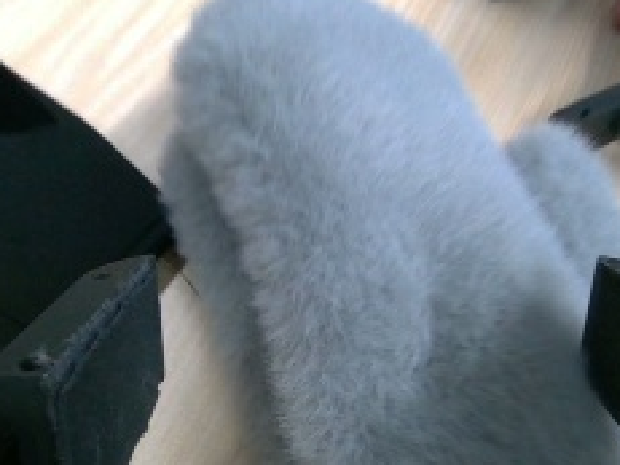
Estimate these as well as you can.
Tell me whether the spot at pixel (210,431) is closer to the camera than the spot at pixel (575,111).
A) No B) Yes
B
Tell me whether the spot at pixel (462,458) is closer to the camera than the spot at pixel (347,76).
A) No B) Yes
B
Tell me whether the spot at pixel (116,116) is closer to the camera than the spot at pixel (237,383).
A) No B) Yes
A
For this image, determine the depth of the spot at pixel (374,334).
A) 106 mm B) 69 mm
A
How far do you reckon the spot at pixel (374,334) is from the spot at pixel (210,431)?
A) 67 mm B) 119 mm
A
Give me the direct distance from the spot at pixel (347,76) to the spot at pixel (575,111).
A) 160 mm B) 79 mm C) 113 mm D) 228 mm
C
